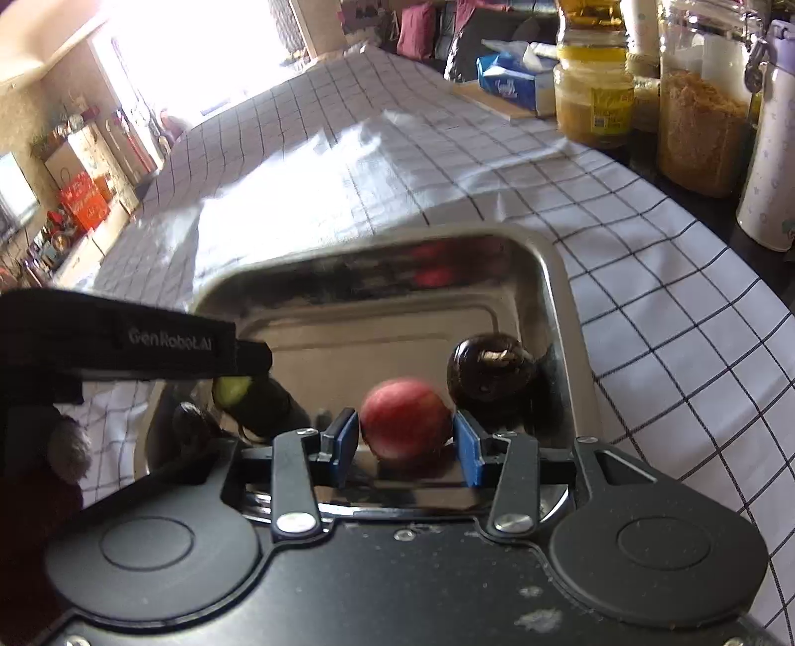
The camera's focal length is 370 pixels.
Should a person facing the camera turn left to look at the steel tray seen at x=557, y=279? Yes.
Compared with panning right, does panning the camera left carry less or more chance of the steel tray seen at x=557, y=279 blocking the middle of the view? Less.
